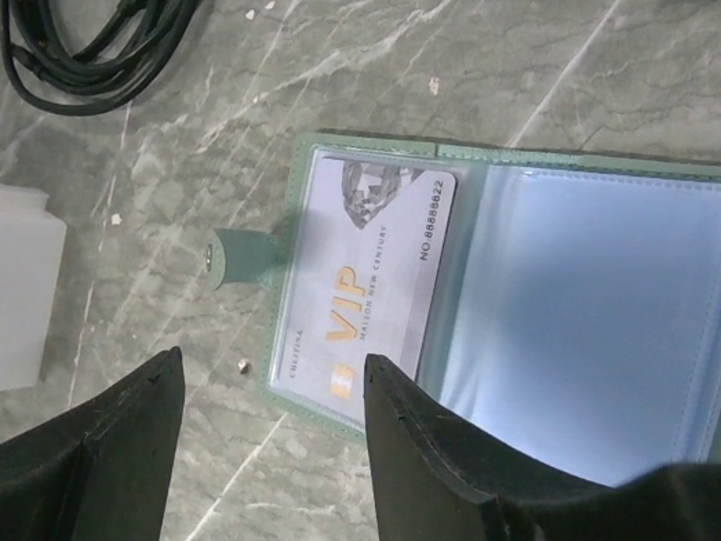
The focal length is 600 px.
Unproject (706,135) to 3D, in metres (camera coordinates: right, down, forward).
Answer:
(0.086, -0.034, 0.162)

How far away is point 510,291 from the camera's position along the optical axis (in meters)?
0.178

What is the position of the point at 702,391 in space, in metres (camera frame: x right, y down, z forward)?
(0.083, 0.030, 0.155)

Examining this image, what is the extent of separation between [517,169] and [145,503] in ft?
0.435

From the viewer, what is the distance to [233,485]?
0.814 feet

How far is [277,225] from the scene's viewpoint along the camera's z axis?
0.778 ft

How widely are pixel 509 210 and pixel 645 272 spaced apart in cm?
3.9

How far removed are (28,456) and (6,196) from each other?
0.266 metres

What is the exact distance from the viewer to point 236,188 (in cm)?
24.9

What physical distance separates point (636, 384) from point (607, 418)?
0.039 feet

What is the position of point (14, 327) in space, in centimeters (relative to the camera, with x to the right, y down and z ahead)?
(-19.2, 3.2, 31.1)

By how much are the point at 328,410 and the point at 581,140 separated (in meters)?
0.118

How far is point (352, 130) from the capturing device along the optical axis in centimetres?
21.9

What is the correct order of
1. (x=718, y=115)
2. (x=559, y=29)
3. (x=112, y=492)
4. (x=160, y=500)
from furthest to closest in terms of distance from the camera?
(x=559, y=29)
(x=718, y=115)
(x=160, y=500)
(x=112, y=492)

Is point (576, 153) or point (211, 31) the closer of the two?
point (576, 153)

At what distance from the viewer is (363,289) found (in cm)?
20.3

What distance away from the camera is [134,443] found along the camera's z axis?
0.098 meters

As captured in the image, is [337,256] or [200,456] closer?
[337,256]

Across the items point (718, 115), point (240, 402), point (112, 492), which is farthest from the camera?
point (240, 402)

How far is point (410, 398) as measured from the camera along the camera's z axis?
0.110 metres

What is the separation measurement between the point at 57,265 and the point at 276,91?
0.561 feet

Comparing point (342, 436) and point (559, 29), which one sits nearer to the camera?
point (559, 29)

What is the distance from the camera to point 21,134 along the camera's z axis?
349 mm
